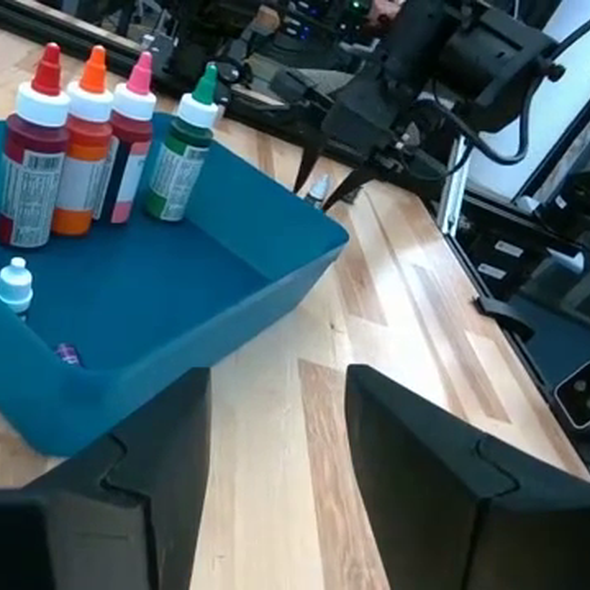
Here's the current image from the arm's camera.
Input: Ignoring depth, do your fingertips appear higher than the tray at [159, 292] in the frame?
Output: Nope.
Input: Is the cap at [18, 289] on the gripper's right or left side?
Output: Left for the cap at [18, 289].
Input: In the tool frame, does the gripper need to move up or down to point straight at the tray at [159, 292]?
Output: You'd move down.
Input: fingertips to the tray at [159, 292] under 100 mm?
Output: Nope.
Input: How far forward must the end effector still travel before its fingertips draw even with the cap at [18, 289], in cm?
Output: The cap at [18, 289] is 14 cm ahead.
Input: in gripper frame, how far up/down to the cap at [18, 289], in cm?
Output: Move the gripper 3 cm down.
